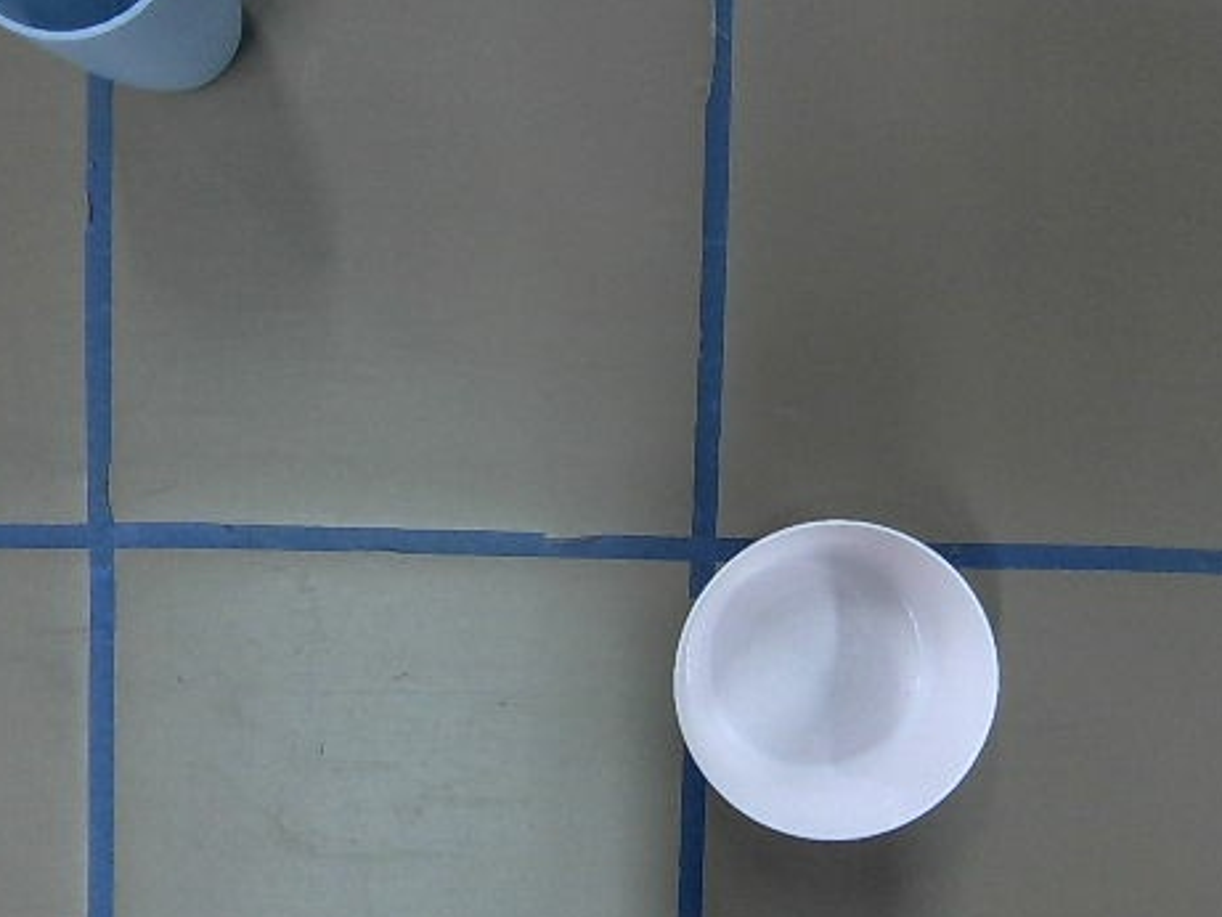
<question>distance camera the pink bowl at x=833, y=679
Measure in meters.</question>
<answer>0.496 m.</answer>
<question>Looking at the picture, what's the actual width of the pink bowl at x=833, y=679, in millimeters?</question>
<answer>122 mm.</answer>
